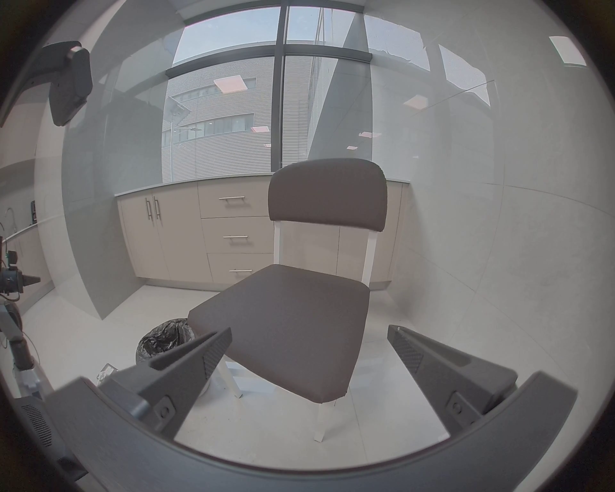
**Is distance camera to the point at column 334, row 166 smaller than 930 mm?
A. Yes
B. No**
A

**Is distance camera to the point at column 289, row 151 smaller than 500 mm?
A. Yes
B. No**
B

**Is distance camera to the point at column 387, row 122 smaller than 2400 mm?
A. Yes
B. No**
A

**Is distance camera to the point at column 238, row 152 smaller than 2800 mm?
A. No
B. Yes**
B

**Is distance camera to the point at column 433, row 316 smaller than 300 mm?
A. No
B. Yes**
A

